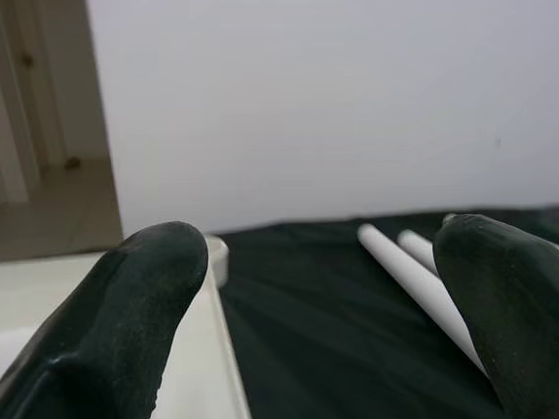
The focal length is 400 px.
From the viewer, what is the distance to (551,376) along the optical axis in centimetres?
6.1

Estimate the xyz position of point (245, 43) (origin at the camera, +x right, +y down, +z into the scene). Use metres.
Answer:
(-0.041, -0.202, 0.484)

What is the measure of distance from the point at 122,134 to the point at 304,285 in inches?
11.14

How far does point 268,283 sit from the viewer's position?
409 mm

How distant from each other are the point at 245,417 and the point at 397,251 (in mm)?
237

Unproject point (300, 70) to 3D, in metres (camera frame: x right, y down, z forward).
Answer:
(0.027, -0.179, 0.514)

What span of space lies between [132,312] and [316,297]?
1.090 ft

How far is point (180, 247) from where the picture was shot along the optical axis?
86mm

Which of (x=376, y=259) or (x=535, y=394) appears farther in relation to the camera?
(x=376, y=259)

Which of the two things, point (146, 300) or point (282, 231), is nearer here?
point (146, 300)

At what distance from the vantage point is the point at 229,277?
1.395 feet

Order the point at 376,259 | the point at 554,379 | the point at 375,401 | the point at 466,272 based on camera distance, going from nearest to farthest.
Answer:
the point at 554,379, the point at 466,272, the point at 375,401, the point at 376,259

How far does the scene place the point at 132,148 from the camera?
0.488 meters

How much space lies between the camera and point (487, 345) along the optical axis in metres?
0.078

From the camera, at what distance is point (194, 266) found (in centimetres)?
9.0

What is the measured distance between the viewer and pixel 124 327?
6.2cm

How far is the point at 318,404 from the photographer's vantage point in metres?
0.263

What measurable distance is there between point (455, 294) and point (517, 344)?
0.078ft

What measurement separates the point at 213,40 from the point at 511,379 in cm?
48.0

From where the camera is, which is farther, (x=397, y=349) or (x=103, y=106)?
(x=103, y=106)

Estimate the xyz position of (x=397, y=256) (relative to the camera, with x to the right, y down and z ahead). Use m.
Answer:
(0.121, 0.048, 0.400)

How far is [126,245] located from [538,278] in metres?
0.076

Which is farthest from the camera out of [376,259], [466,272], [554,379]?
[376,259]
